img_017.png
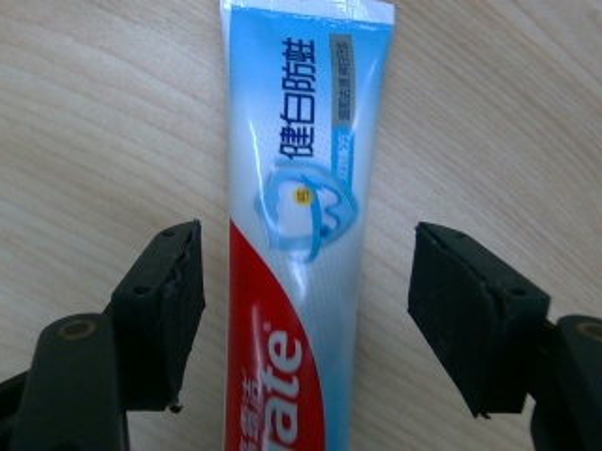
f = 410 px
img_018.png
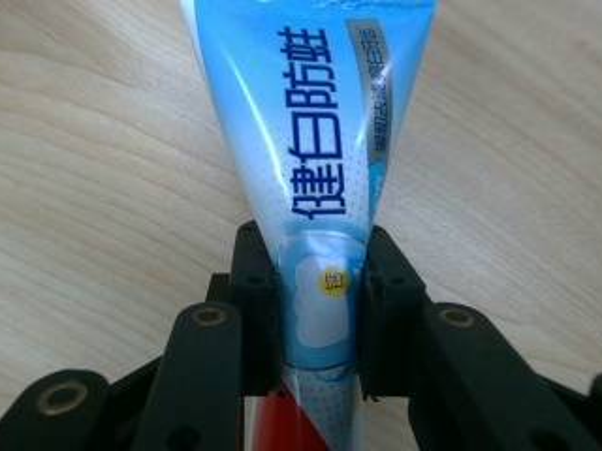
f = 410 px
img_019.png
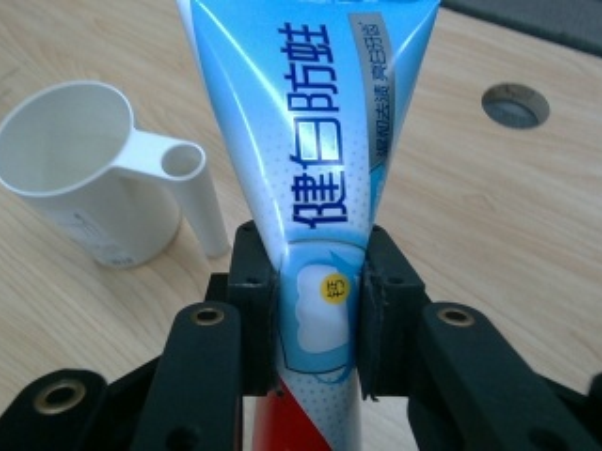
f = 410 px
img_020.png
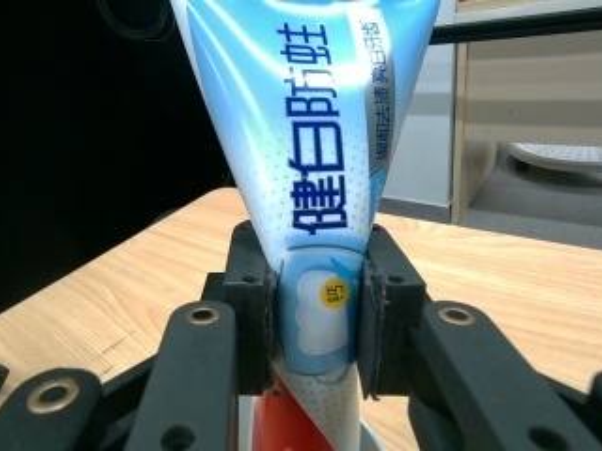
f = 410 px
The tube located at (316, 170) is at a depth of 81 mm.
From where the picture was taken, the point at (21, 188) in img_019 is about 206 mm away.
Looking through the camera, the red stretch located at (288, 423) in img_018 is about 86 mm away.
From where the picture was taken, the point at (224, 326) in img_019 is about 68 mm away.
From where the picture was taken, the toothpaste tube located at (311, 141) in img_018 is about 81 mm away.
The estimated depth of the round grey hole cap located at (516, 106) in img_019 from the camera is 329 mm.
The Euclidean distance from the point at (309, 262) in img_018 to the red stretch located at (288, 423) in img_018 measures 35 mm.
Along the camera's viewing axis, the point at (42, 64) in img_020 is 1104 mm out.
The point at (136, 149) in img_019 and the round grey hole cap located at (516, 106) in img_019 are 288 mm apart.
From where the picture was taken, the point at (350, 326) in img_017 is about 127 mm away.
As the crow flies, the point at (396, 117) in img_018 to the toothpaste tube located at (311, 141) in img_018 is 20 mm.
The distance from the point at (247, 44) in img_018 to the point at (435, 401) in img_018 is 75 mm.
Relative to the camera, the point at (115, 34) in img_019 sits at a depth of 387 mm.
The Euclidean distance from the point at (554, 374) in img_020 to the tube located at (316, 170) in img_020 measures 249 mm.
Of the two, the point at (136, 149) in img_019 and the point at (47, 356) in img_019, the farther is the point at (47, 356) in img_019.
